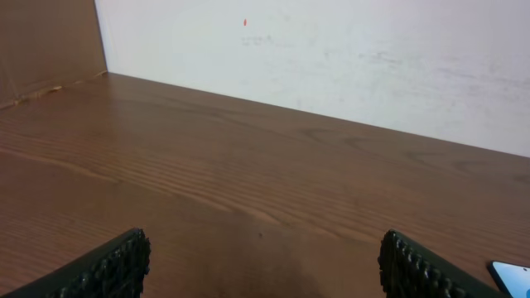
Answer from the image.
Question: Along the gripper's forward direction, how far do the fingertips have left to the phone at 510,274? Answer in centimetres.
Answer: 13.1 centimeters

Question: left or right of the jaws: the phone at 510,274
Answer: right

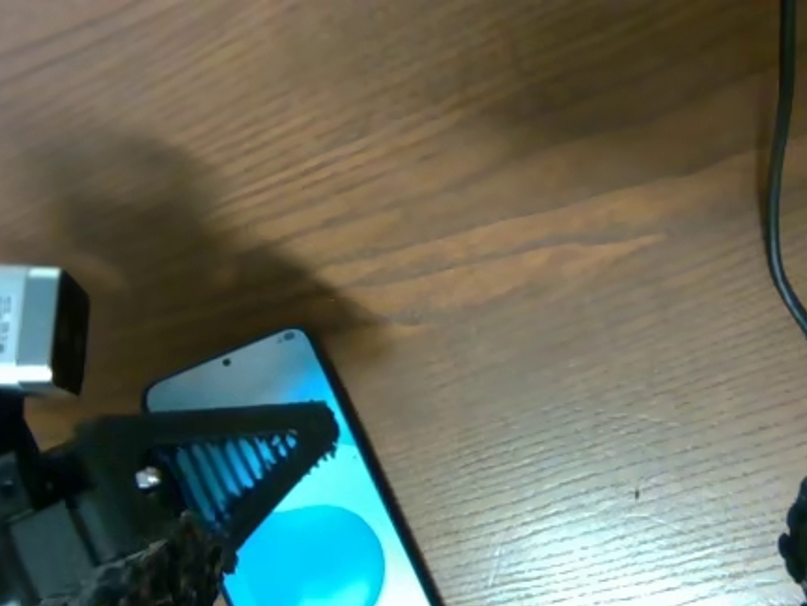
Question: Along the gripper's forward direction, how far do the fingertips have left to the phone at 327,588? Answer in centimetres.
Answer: 11.4 centimeters

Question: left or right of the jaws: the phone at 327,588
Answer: left

